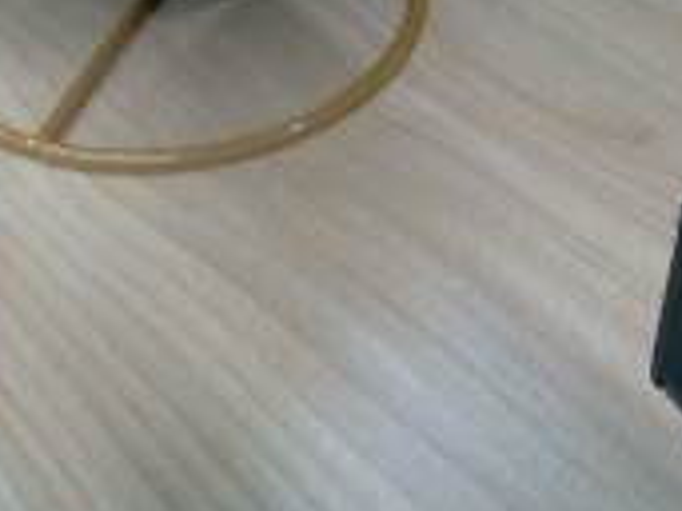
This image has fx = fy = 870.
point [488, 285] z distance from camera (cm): 20
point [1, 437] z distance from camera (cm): 17
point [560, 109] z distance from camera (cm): 23
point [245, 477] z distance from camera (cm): 17
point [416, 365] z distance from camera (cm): 18
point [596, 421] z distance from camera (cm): 18
